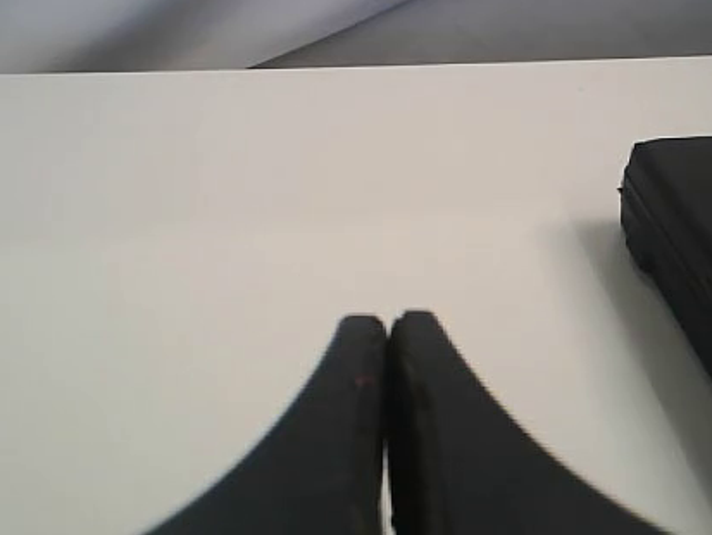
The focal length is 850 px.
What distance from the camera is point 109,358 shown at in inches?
16.12

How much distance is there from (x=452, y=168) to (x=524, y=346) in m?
0.17

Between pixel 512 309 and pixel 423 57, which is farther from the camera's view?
pixel 423 57

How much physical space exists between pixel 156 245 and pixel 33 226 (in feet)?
0.25

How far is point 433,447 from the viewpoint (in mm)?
82

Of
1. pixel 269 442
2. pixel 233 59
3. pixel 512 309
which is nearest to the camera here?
pixel 269 442

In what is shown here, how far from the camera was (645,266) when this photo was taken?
446 mm

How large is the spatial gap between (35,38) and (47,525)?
2.396 ft

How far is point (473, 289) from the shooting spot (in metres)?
0.45

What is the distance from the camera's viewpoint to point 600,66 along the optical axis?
67.9 cm

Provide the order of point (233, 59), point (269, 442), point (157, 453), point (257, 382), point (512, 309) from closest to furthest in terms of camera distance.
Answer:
point (269, 442), point (157, 453), point (257, 382), point (512, 309), point (233, 59)

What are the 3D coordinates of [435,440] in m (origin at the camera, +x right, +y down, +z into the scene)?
(0.008, 0.017, 0.084)

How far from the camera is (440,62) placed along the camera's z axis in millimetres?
998

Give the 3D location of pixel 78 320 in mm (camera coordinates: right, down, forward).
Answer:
(-138, 25, 433)

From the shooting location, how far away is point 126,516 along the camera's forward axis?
0.34 m

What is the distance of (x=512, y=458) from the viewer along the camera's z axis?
80 millimetres

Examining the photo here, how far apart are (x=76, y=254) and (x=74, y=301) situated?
0.139 feet

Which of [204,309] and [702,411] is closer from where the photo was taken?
[702,411]

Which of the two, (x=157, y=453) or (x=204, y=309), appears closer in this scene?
(x=157, y=453)

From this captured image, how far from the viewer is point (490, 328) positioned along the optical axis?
16.57 inches

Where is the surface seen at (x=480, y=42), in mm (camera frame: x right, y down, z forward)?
(148, -267, 986)

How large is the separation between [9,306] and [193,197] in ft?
0.42

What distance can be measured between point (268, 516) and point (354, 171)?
48.2 centimetres
